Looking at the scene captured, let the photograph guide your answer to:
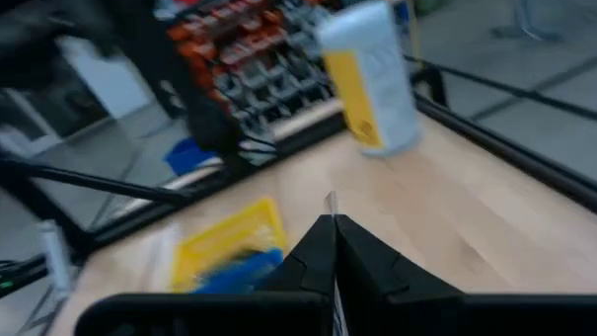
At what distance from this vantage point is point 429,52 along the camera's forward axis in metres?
3.11

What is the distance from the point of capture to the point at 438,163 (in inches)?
17.78

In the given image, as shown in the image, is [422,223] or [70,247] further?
[70,247]

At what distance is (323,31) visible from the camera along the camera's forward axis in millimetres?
455

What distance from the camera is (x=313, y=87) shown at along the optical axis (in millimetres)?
2221

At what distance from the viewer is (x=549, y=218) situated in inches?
12.35

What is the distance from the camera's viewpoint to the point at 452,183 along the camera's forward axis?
0.41 m

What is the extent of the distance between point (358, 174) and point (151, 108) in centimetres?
491.7

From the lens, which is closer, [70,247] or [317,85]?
[70,247]

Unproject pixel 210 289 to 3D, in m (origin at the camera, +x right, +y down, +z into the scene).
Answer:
(-0.097, 0.134, 0.351)

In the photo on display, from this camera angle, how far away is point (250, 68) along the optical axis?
7.090 feet

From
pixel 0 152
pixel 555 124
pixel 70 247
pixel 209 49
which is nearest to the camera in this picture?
pixel 0 152

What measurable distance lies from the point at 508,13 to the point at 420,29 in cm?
97.1

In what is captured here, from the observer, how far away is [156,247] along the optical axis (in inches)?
22.71

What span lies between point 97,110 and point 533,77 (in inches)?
206.22

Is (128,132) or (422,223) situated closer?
(422,223)

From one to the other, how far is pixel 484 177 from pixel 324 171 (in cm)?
24.9

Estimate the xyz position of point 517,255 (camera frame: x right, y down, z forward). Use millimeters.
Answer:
(208, 83, 297)

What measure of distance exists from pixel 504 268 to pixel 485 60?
8.912 ft

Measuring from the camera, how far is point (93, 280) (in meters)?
0.57

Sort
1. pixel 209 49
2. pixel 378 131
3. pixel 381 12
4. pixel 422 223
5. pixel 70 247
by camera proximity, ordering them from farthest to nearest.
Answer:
pixel 209 49 > pixel 70 247 > pixel 378 131 > pixel 381 12 > pixel 422 223

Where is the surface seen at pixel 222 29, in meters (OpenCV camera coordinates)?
(-0.486, -0.887, 2.047)

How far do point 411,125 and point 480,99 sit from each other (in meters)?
1.93
